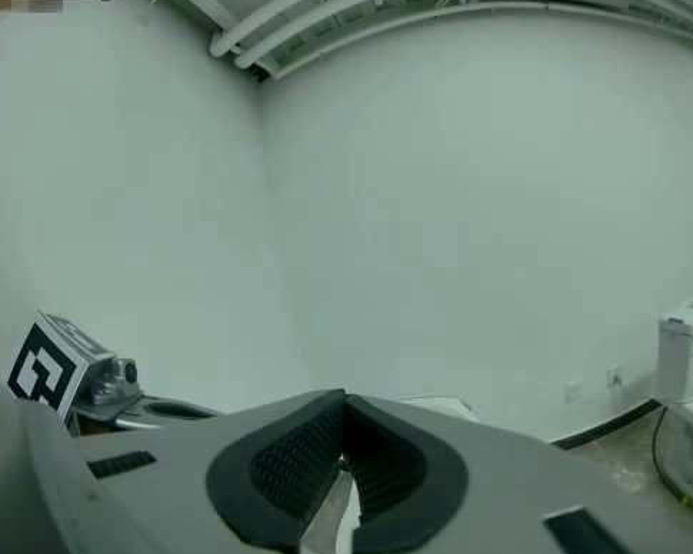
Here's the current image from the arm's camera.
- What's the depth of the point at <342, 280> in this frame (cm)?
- 100.8 centimeters.
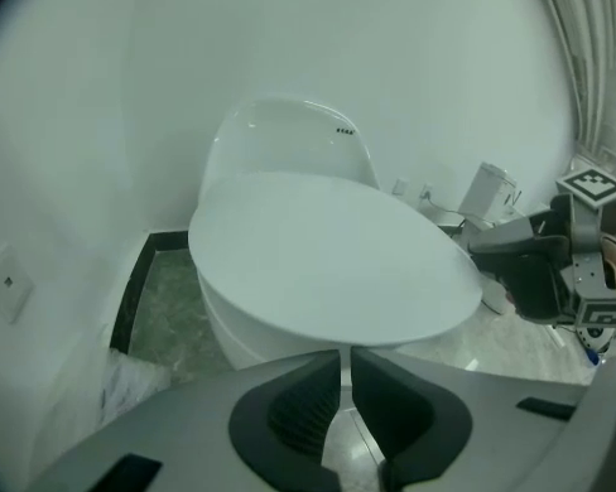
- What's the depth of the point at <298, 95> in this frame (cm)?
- 60.0 centimeters.
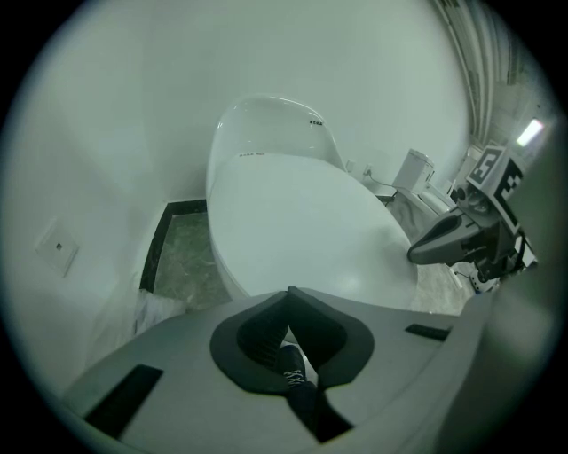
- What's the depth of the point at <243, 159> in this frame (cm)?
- 28.7 centimeters.
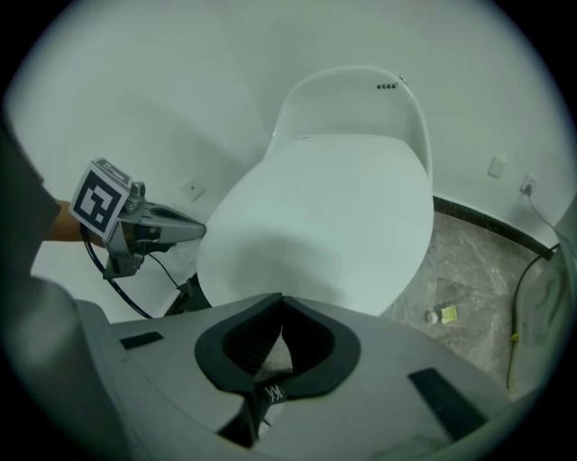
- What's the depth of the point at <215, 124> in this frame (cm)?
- 51.5 centimeters.
